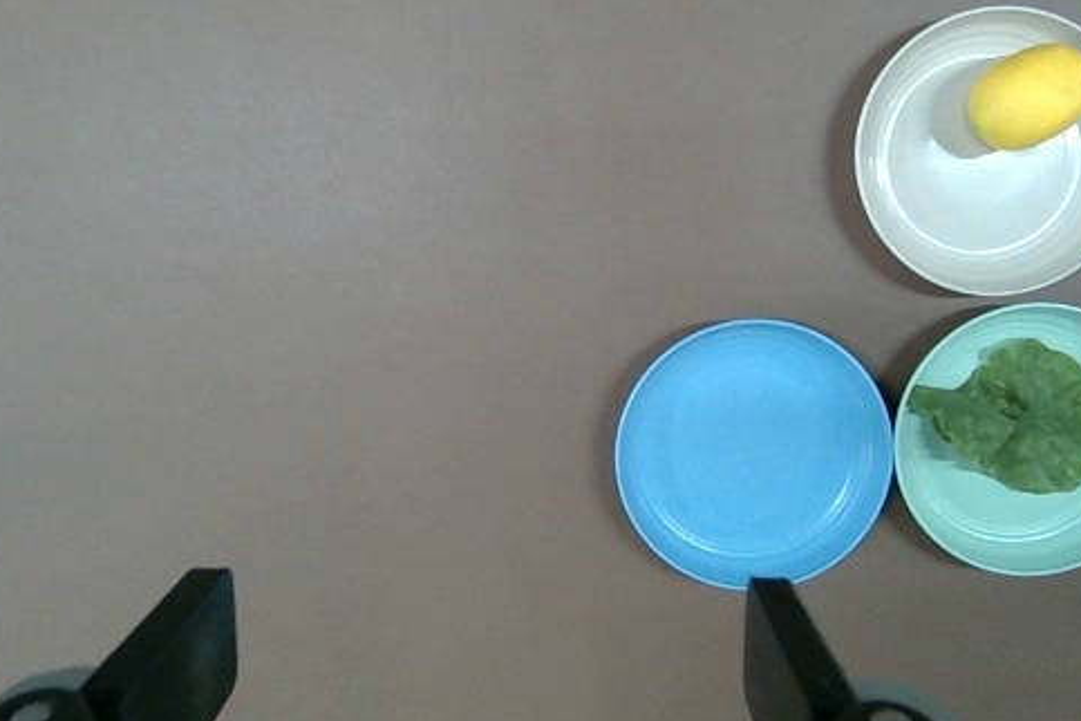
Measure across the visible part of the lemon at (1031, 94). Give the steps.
True size: about 5.9 cm
Opposite edges: (1012, 55), (1052, 135)
Apparent size = sqrt((1052 - 1012)^2 + (135 - 55)^2) = 89 px
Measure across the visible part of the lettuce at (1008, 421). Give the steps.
True size: about 10.2 cm
Opposite edges: (976, 467), (1058, 353)
Apparent size = sqrt((1058 - 976)^2 + (467 - 353)^2) = 140 px
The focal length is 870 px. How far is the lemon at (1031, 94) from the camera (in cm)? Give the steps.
Depth = focal length * true size / apparent size = 870 * 5.9 / 89 = 57.7 cm
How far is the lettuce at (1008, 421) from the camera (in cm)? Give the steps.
Depth = focal length * true size / apparent size = 870 * 10.2 / 140 = 63.4 cm
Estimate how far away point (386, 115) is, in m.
0.63
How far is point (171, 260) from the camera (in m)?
0.65
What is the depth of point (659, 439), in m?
0.64
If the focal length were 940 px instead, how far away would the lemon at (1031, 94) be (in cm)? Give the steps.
Depth = focal length * true size / apparent size = 940 * 5.9 / 89 = 62.3 cm
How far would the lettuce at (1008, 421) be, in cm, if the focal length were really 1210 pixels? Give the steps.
Depth = focal length * true size / apparent size = 1210 * 10.2 / 140 = 88.2 cm
